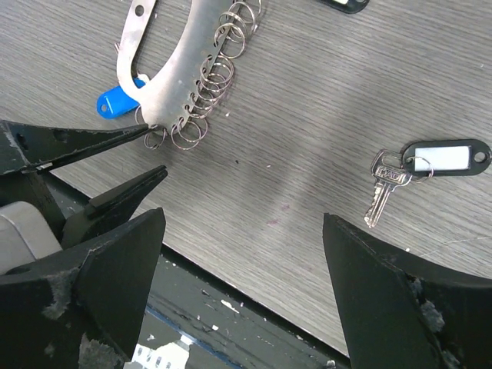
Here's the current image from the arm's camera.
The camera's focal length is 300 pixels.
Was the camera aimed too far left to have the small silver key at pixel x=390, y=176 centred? yes
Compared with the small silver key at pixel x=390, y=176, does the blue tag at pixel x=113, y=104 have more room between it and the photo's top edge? no
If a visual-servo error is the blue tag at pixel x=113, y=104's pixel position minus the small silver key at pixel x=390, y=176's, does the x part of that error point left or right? left
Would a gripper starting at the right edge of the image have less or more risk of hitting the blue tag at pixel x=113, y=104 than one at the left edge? less
